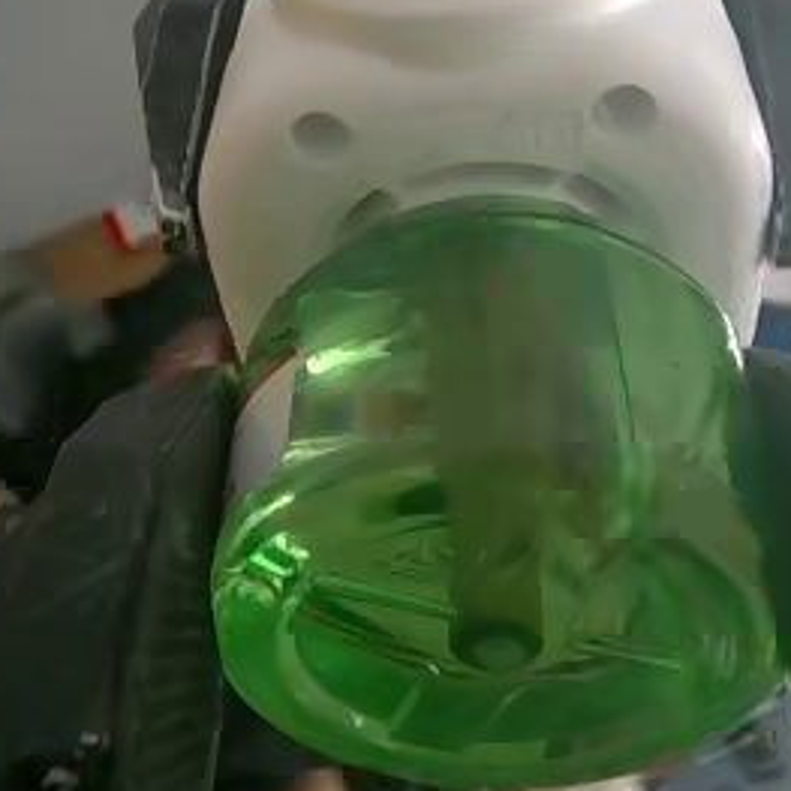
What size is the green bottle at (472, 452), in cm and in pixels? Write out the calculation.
Real size ≈ 4.5 cm
Edge pixels: (440, 204), (516, 786)
Size in the image = √((516 - 440)² + (786 - 204)²) = 587 px
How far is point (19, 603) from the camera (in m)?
0.07
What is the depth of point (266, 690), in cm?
8.8
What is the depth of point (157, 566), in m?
0.07
